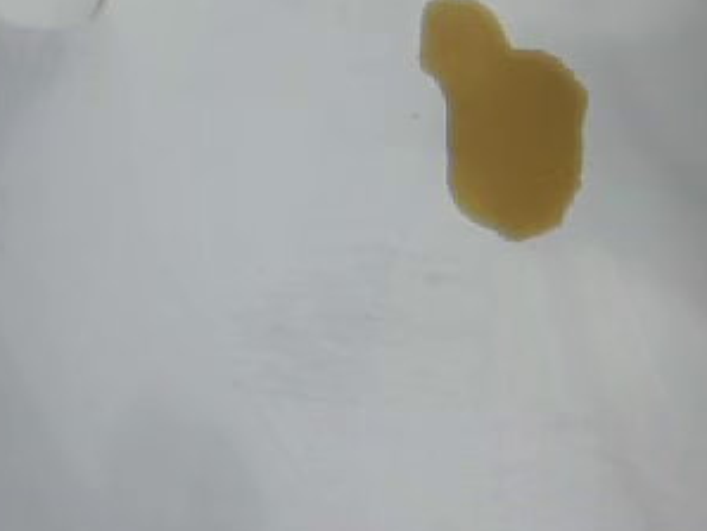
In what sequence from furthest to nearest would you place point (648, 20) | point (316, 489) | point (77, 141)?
point (77, 141) > point (316, 489) > point (648, 20)

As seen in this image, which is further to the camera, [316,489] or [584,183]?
[316,489]

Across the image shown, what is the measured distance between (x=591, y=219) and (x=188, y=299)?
200mm

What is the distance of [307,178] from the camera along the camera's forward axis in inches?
16.74

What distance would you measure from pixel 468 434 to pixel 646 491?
67mm

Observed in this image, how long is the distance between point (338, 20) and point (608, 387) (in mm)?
152

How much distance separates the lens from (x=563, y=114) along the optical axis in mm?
341

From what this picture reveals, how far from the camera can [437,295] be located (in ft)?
1.265

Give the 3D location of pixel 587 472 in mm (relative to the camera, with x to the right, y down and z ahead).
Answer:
(68, 61, 348)

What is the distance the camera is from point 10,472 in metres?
0.624

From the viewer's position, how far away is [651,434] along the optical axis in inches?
13.00

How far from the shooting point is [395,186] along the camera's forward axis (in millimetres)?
394

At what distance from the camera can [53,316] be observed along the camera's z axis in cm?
56.6

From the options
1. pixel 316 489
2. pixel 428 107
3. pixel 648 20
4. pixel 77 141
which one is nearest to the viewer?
pixel 648 20

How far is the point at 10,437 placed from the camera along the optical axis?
2.028 ft

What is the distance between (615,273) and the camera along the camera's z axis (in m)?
0.333

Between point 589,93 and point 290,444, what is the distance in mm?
185

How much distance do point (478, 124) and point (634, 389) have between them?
9.3 centimetres

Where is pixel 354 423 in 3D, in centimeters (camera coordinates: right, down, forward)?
(0.0, 5.5, 42.2)

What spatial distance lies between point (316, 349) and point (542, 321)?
105 millimetres

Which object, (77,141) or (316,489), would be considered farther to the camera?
(77,141)

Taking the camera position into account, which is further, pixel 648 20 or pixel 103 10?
pixel 103 10

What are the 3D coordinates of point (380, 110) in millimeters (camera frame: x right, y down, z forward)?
(9, -50, 395)
